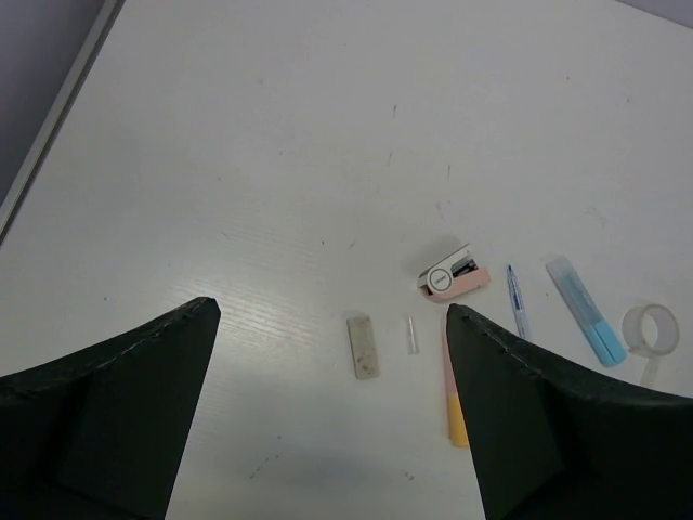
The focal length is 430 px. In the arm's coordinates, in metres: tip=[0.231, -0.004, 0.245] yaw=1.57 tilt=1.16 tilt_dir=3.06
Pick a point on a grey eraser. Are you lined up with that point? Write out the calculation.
Grey eraser: at (366, 368)
Spot straight below the gripper: (291, 354)
Offset right in the picture ≈ 0.066 m
Offset up in the picture ≈ -0.012 m
Picture right, in the arm's axes = (cos(yaw), sin(yaw)) = (cos(1.57), sin(1.57)) = (0.001, 1.000)
Picture up, in the arm's axes = (-sin(yaw), cos(yaw)) = (-1.000, 0.001)
Move = offset right · picture right + offset up · picture up = 0.066 · (0.001, 1.000) + (-0.012) · (-1.000, 0.001) = (0.012, 0.066) m
New position = tip + move = (0.231, -0.004) + (0.012, 0.066) = (0.243, 0.062) m
Length of the move = √(0.012² + 0.066²) = 0.067 m
Lined up (within 0.02 m)? 0.067 ≥ 0.02, so no
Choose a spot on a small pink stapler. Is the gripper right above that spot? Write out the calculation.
Small pink stapler: at (456, 275)
Spot straight below the gripper: (291, 354)
Offset right in the picture ≈ 0.148 m
Offset up in the picture ≈ 0.072 m
Picture right, in the arm's axes = (cos(yaw), sin(yaw)) = (cos(1.57), sin(1.57)) = (0.001, 1.000)
Picture up, in the arm's axes = (-sin(yaw), cos(yaw)) = (-1.000, 0.001)
Move = offset right · picture right + offset up · picture up = 0.148 · (0.001, 1.000) + 0.072 · (-1.000, 0.001) = (-0.072, 0.148) m
New position = tip + move = (0.231, -0.004) + (-0.072, 0.148) = (0.159, 0.144) m
Length of the move = √((-0.072)² + 0.148²) = 0.165 m
Lined up (within 0.02 m)? 0.165 ≥ 0.02, so no
